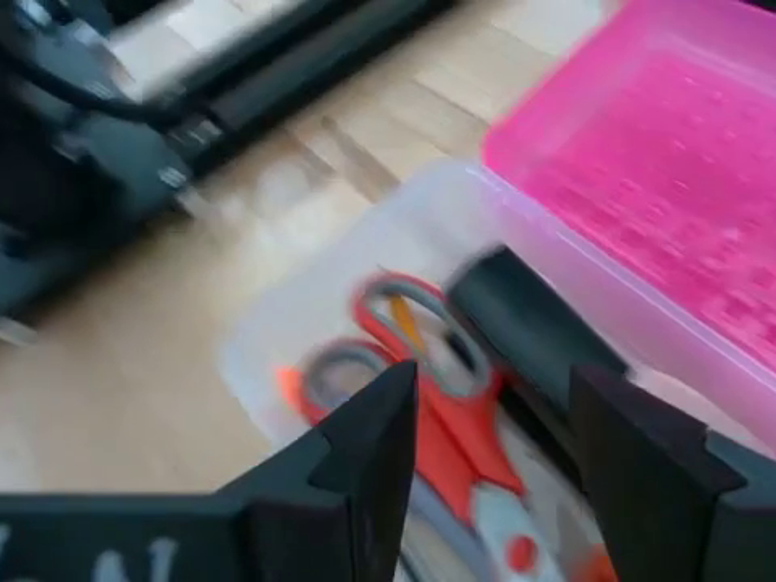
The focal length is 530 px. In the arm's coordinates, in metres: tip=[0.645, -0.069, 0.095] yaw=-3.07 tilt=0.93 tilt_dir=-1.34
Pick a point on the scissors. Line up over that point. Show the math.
Scissors: at (451, 424)
Spot straight below the gripper: (532, 474)
Offset right in the image ≈ -0.024 m
Offset up in the image ≈ 0.013 m
Image right, in the arm's axes = (cos(yaw), sin(yaw)) = (cos(-3.07), sin(-3.07)) = (-0.997, -0.072)
Image up, in the arm's axes = (-sin(yaw), cos(yaw)) = (0.072, -0.997)
Move = offset right × image right + offset up × image up = -0.024 × (-0.997, -0.072) + 0.013 × (0.072, -0.997) = (0.025, -0.011) m
New position = tip + move = (0.645, -0.069) + (0.025, -0.011) = (0.670, -0.080) m
Distance to move = √(0.025² + (-0.011)²) = 0.027 m
Lined up to begin with (within 0.02 m)? 0.027 ≥ 0.02, so no
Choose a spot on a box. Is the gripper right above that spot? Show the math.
Box: at (285, 350)
Spot straight below the gripper: (532, 474)
Offset right in the image ≈ -0.095 m
Offset up in the image ≈ 0.050 m
Image right, in the arm's axes = (cos(yaw), sin(yaw)) = (cos(-3.07), sin(-3.07)) = (-0.997, -0.072)
Image up, in the arm's axes = (-sin(yaw), cos(yaw)) = (0.072, -0.997)
Move = offset right × image right + offset up × image up = -0.095 × (-0.997, -0.072) + 0.050 × (0.072, -0.997) = (0.098, -0.043) m
New position = tip + move = (0.645, -0.069) + (0.098, -0.043) = (0.743, -0.112) m
Distance to move = √(0.098² + (-0.043)²) = 0.107 m
Lined up (within 0.02 m)? 0.107 ≥ 0.02, so no
